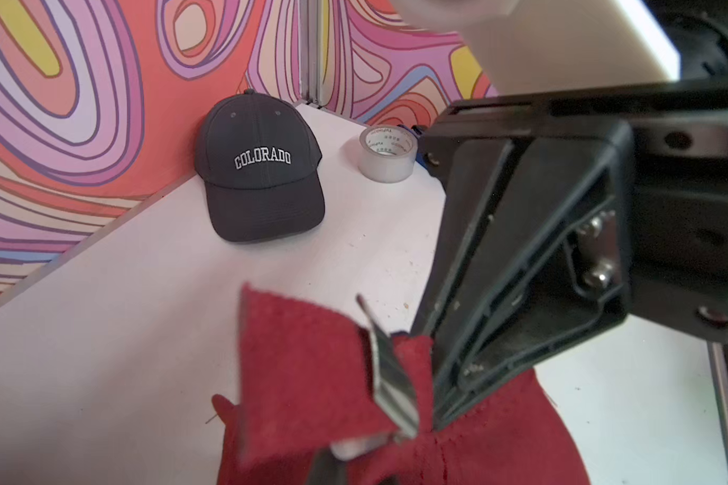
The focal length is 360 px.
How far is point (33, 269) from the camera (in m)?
0.446
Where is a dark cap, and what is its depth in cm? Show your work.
Pixel: (258, 151)
Endpoints: (238, 94), (280, 236)
Apparent span = √((280 − 238)² + (236 − 94)²) = 148 px
Actual span ≈ 20.6 cm
Distance from the camera = focal length × actual span / apparent span = 360 × 20.6 / 148 = 50.1 cm
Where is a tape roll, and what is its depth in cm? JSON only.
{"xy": [388, 144], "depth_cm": 61.2}
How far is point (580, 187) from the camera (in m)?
0.089
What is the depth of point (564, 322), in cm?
11.0
